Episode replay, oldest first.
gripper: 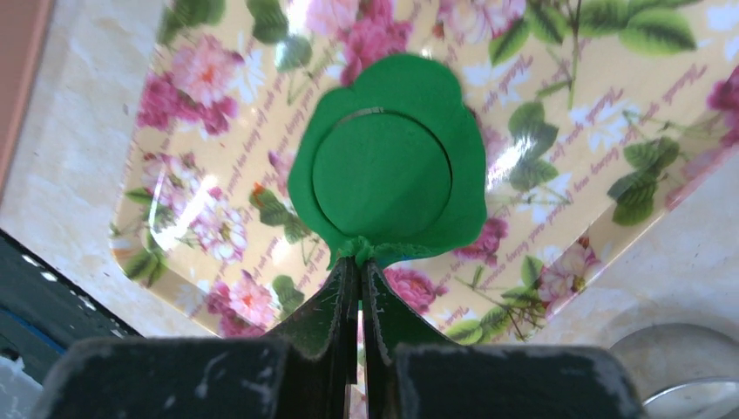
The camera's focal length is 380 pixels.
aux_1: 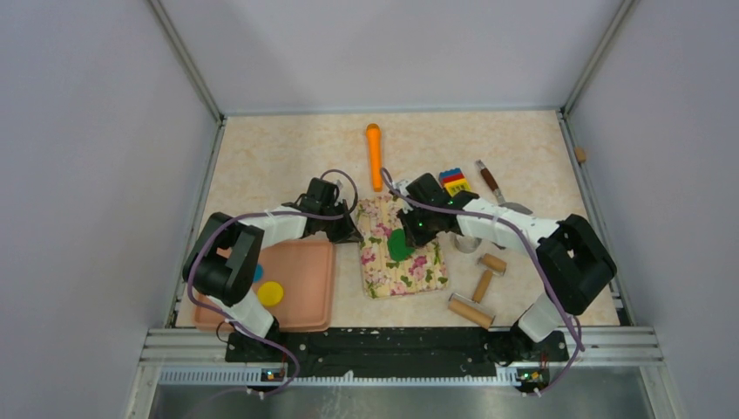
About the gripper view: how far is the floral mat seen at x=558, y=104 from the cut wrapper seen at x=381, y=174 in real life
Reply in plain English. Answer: The cut wrapper seen at x=381, y=174 and the floral mat seen at x=558, y=104 sit about 76 millimeters from each other.
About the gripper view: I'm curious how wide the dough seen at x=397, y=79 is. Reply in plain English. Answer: Side to side, the width of the dough seen at x=397, y=79 is about 93 millimeters.
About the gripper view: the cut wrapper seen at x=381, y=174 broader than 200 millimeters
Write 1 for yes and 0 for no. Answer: 0
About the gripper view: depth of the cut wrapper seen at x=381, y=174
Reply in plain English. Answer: The cut wrapper seen at x=381, y=174 appears at a camera distance of 166 millimeters.
